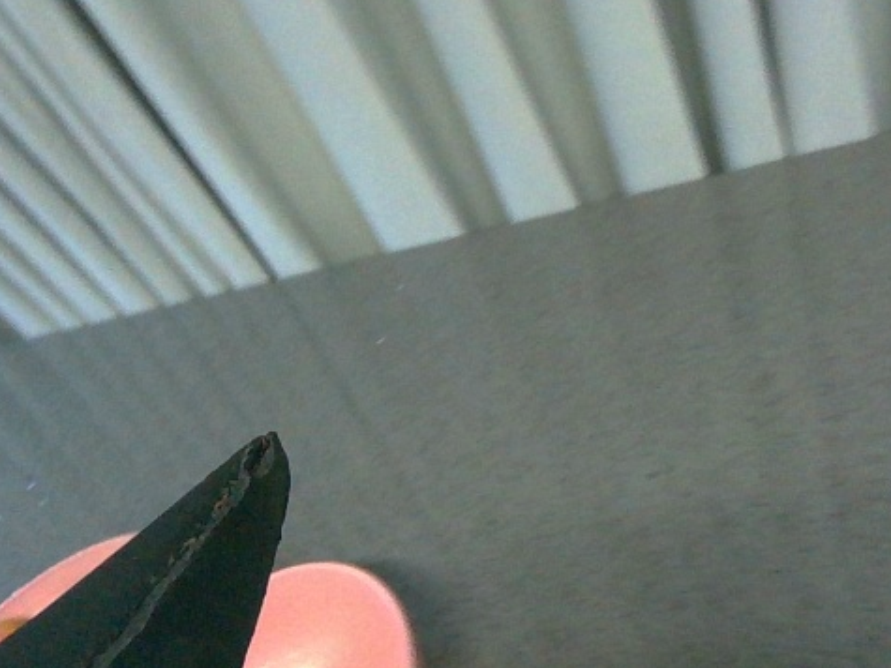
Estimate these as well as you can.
The shallow pink plate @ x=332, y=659 is the target. How far do I shift sideways and vertically to align? Use inches. A rough figure will do. Spell it out.
Four inches left; ten inches down.
How far forward, along the gripper's axis, is the shallow pink plate from the tips of the jaws? Use inches. A rough figure will do. Spell it out.
Five inches.
